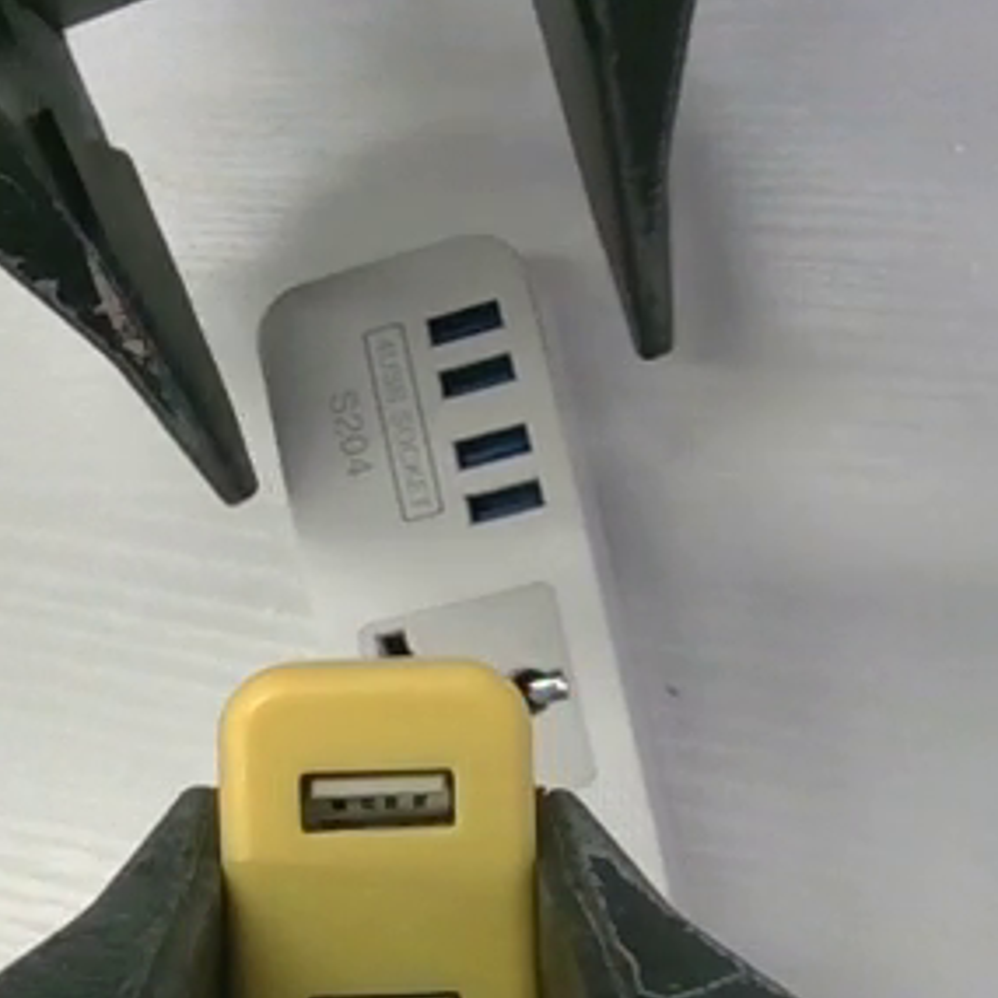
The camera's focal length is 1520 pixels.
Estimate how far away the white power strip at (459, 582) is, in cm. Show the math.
Actual span: about 4.7 cm
Opposite edges: (321, 614), (598, 551)
Span in pixels = sqrt((598 - 321)^2 + (614 - 551)^2) = 284 px
Depth = focal length * actual span / span in pixels = 1520 * 4.7 / 284 = 25.2 cm
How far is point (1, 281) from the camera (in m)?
0.308
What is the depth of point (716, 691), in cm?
26.8
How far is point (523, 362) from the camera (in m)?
0.250
